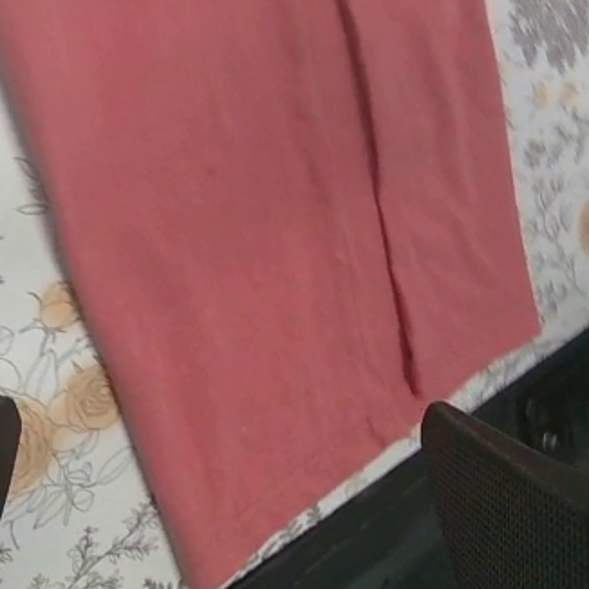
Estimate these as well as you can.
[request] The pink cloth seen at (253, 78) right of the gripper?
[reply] Yes.
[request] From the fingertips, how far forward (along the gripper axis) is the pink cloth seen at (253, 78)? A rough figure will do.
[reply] Approximately 19 cm.
